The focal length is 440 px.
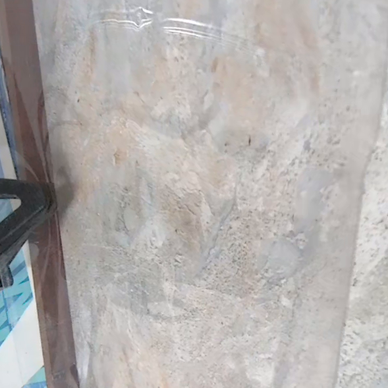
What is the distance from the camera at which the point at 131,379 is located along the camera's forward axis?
260 mm

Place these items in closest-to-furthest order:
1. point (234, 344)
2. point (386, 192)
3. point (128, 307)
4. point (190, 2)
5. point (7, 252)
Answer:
point (386, 192) < point (234, 344) < point (190, 2) < point (128, 307) < point (7, 252)

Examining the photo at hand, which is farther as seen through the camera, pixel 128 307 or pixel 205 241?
pixel 128 307

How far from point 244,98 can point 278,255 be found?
0.188 ft

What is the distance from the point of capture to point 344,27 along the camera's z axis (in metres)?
0.140

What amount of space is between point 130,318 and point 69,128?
5.01 inches

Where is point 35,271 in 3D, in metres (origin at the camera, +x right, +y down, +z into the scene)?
(-0.111, 0.057, 0.353)

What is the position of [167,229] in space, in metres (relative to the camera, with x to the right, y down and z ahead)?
(-0.011, 0.019, 0.225)

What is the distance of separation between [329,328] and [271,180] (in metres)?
0.055

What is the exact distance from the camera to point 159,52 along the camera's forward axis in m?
0.231

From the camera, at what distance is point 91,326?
11.92 inches

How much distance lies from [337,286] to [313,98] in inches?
2.28

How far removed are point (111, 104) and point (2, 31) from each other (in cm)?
16.2

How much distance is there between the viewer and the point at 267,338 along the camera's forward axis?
16.4 centimetres

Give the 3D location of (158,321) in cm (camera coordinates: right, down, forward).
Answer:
(-1.8, 6.3, 23.3)

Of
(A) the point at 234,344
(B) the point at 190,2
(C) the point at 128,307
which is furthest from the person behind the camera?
(C) the point at 128,307

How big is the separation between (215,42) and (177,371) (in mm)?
140

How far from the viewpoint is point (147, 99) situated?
0.791 ft

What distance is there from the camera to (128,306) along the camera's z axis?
260 mm

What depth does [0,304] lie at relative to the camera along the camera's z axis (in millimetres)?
488

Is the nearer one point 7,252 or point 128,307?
point 128,307

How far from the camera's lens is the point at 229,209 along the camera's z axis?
0.184 meters
